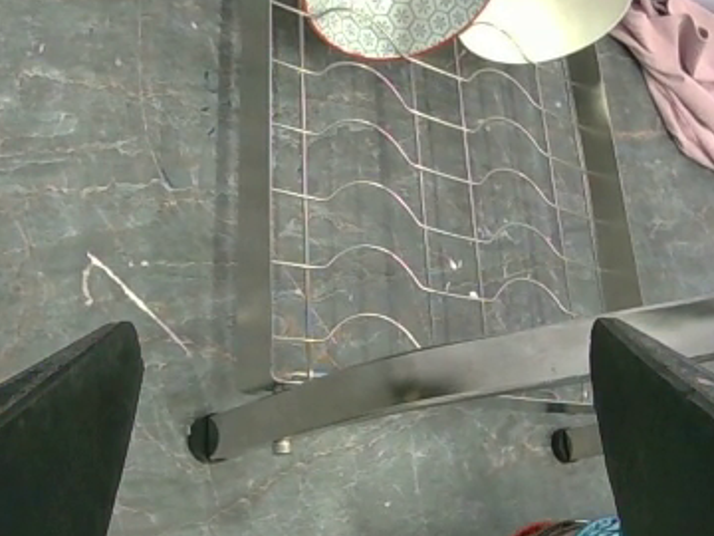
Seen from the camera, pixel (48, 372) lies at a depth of 4.5 inches.
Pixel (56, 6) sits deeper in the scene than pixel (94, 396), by 10.6 inches.
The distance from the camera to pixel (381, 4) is 18.7 inches.
